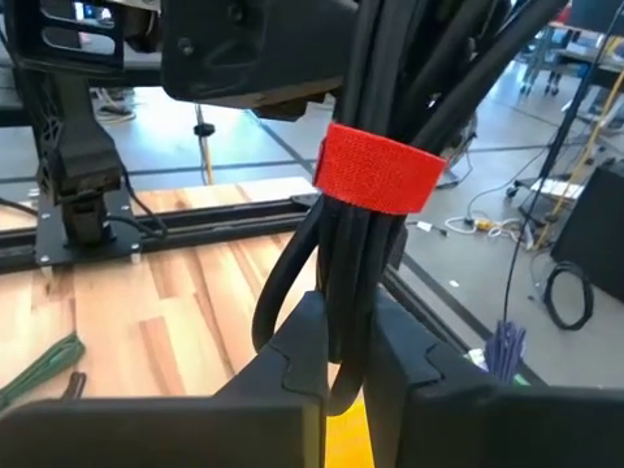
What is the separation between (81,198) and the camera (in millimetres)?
509

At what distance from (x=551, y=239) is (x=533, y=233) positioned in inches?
4.37

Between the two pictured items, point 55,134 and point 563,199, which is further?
point 563,199

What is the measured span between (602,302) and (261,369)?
249.5cm

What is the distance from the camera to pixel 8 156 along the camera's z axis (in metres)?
2.605

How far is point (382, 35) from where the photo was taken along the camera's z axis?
83mm

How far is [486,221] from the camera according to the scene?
103.52 inches

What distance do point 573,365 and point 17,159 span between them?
320.1 centimetres

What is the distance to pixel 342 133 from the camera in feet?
0.286

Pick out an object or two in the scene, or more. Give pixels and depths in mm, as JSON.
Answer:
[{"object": "red strap", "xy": [380, 169], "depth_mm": 86}]

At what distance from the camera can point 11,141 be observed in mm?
2806

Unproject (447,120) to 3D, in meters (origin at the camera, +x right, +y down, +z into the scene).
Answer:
(0.028, -0.023, 0.087)

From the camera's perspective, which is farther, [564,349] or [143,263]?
[564,349]

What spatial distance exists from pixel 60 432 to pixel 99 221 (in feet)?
1.849

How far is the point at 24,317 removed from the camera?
453 millimetres

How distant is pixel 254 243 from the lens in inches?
25.19

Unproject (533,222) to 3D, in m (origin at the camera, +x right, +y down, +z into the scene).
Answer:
(1.362, -0.068, 2.628)

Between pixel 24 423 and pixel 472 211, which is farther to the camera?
pixel 472 211
